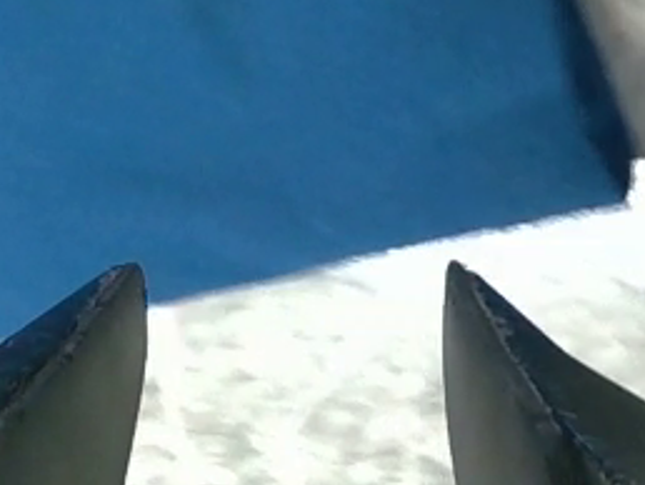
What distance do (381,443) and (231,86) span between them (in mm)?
94

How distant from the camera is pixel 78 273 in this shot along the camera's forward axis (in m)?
0.277

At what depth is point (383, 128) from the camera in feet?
0.665

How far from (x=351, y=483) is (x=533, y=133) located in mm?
113

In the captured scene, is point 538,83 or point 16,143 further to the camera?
point 16,143

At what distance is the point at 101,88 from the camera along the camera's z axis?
0.241 m

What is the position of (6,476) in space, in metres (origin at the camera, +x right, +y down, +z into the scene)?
(-0.028, 0.021, 0.088)

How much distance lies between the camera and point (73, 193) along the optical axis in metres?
0.264

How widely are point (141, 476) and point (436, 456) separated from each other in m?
0.109

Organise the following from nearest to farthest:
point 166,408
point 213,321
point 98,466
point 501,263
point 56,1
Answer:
point 98,466
point 501,263
point 56,1
point 213,321
point 166,408

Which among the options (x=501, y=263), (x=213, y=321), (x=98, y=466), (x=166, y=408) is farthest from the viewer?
(x=166, y=408)

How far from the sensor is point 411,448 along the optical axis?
239 mm

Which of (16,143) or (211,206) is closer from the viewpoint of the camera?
(211,206)

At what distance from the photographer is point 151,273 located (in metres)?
0.261

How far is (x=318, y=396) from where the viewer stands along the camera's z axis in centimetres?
24.8

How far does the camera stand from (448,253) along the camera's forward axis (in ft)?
0.685

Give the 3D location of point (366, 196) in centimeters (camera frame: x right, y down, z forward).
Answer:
(0.9, -1.0, 21.2)

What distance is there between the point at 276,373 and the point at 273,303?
2.1 centimetres

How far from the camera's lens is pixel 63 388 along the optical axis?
0.106 metres

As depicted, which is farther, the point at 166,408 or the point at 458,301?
the point at 166,408

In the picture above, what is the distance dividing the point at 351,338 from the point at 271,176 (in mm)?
43

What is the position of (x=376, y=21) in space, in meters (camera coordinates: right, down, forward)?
(0.011, -0.044, 0.191)

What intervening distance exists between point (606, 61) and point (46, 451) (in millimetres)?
119
